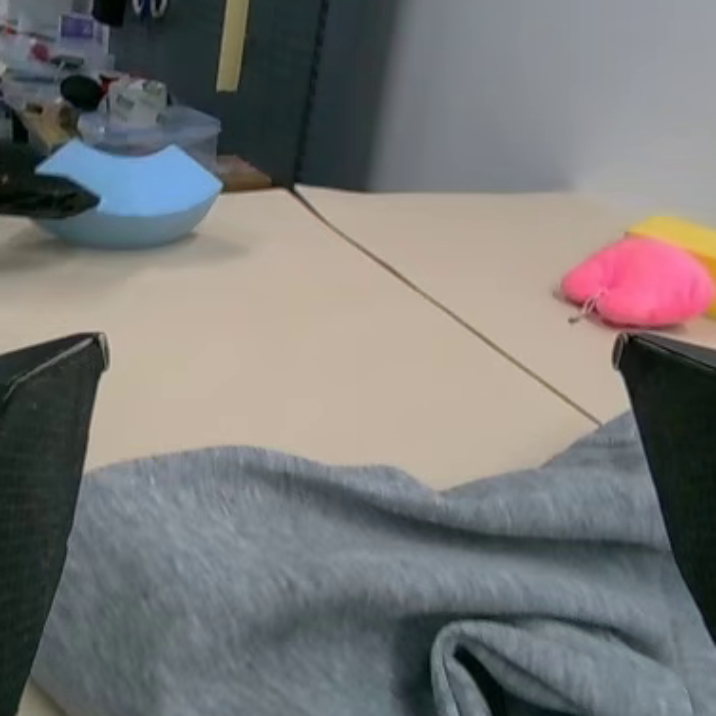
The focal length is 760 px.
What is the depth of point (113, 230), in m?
0.53
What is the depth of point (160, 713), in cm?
19.0
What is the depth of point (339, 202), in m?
0.75
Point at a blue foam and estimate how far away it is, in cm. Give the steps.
Location: (141, 190)
Opposite edges: (125, 247), (131, 156)
Size in pixels = √((131 - 125)² + (247 - 156)²) = 91 px
True size ≈ 6.5 cm
Distance = focal length · true size / size in pixels = 760 · 6.5 / 91 = 54.3 cm
